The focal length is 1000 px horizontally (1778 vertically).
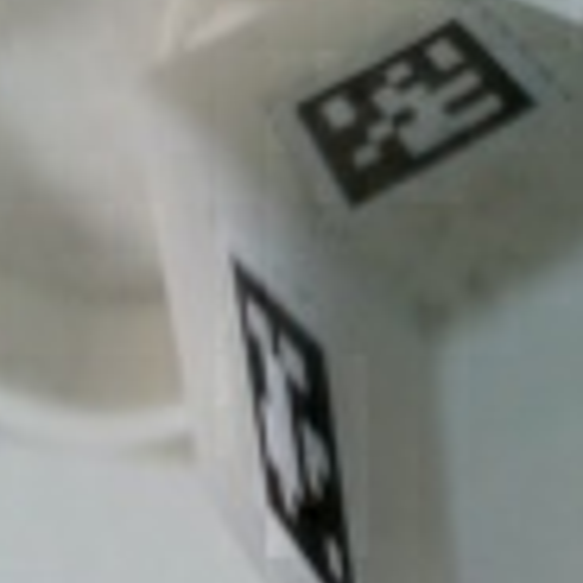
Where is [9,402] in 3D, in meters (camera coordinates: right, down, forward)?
(-0.042, 0.009, 0.159)

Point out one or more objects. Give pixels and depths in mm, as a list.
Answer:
- leg block [503,453]: 78 mm

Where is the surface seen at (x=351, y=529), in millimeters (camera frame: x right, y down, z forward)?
(6, 13, 98)

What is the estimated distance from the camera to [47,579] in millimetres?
167

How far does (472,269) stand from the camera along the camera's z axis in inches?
3.11

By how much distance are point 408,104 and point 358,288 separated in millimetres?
21

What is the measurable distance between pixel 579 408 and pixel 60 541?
106 millimetres

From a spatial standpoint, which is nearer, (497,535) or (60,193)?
(497,535)

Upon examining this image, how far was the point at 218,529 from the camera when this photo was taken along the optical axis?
166 millimetres

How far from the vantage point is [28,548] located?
165mm

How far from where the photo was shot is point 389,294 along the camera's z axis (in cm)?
8.1

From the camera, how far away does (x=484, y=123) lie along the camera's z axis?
94 mm

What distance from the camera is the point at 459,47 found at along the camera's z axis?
0.351ft

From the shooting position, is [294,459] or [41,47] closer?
[294,459]

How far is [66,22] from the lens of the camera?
0.162 meters

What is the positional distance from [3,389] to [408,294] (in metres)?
0.096

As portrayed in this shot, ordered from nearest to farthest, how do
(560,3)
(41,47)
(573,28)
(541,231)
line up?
1. (541,231)
2. (573,28)
3. (560,3)
4. (41,47)

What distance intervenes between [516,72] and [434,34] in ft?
0.044
